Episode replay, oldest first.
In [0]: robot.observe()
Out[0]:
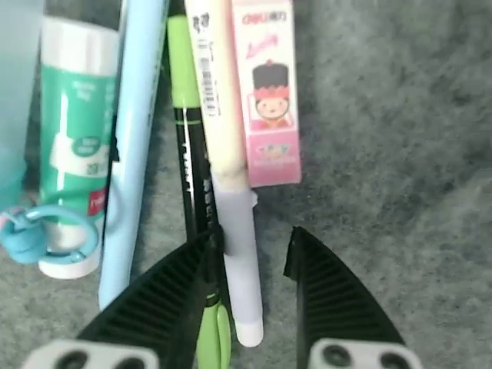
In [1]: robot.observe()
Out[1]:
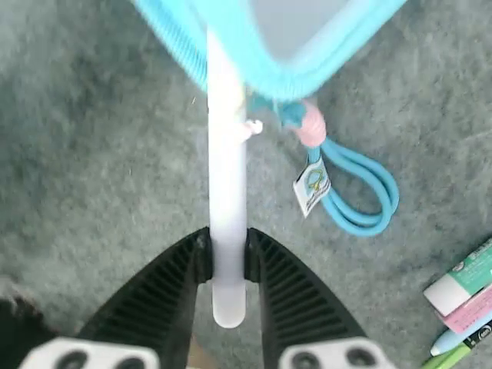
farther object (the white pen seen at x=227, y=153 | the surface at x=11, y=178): the surface at x=11, y=178
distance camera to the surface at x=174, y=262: 0.110 m
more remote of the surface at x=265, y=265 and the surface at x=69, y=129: the surface at x=69, y=129
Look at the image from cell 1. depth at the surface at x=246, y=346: 0.252 m
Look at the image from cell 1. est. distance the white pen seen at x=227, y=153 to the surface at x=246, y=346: 0.184 m
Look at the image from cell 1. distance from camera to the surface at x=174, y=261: 0.111 m
